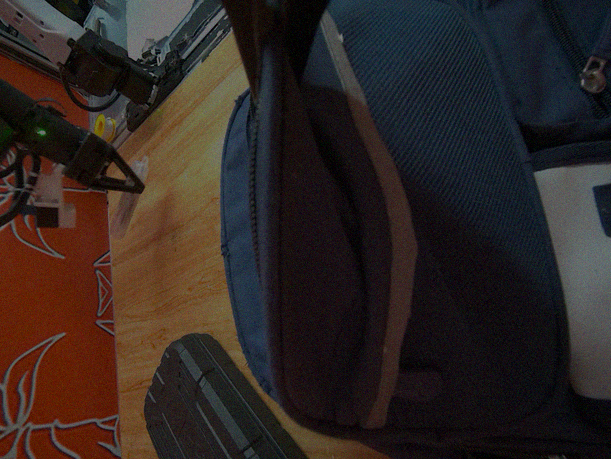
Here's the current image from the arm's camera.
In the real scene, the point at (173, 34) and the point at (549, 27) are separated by 61.4 cm, point to point.
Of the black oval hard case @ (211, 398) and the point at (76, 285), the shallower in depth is the black oval hard case @ (211, 398).
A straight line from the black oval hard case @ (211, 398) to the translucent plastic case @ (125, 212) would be 45.4 cm long.
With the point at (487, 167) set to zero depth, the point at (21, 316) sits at 31.4 cm.
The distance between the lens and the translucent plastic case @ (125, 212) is 54.1 cm.
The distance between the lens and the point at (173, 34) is 52.4 cm.
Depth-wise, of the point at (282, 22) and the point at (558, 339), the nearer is the point at (282, 22).
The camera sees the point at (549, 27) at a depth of 17.1 cm.
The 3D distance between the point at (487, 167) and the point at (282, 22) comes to 12.1 cm.
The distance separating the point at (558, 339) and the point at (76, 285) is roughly 78.8 cm.
